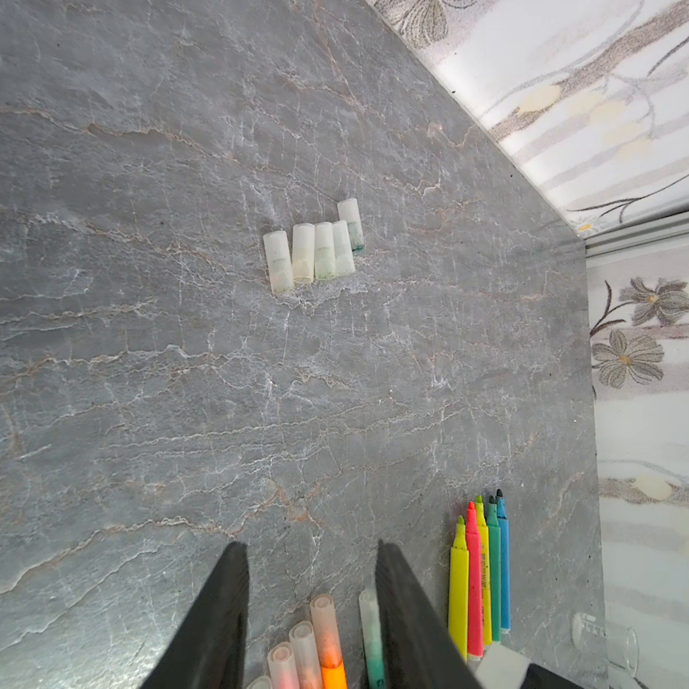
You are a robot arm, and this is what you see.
Operator: how much further does the gripper need to advance to be level with the pink pen at pixel (472, 518)
[mm]
Robot: Still 187 mm.
Operator: How far is the yellow pen at pixel (457, 582) from the end effector fingertips, in mm?
Robot: That's about 303 mm.
Operator: Say whether the arm needs to shift left or right to align with the pink pen at pixel (472, 518).
Robot: The pink pen at pixel (472, 518)? right.
